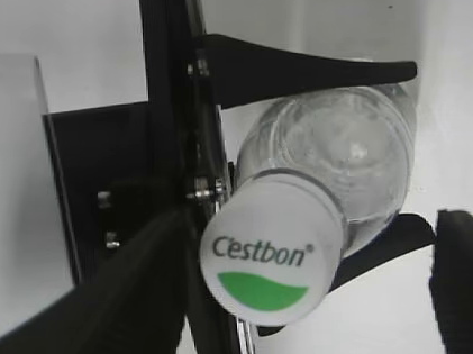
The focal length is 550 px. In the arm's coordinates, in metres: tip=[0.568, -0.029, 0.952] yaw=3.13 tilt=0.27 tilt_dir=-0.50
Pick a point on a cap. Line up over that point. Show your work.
Cap: at (271, 263)
Going straight down, the gripper lands at: (310, 253)
Gap right in the image ≈ -0.008 m
Gap up in the image ≈ -0.002 m
Image right, in the arm's axes = (cos(yaw), sin(yaw)) = (cos(3.13), sin(3.13)) = (-1.000, 0.012)
Image up, in the arm's axes = (-sin(yaw), cos(yaw)) = (-0.012, -1.000)
Move = gap right · image right + gap up · image up = -0.008 · (-1.000, 0.012) + (-0.002) · (-0.012, -1.000) = (0.008, 0.002) m
Target = tip + move = (0.568, -0.029) + (0.008, 0.002) = (0.576, -0.027) m
Length of the move = √(0.008² + 0.002²) = 0.008 m
Already lined up (within 0.02 m)? 0.008 < 0.02, so yes
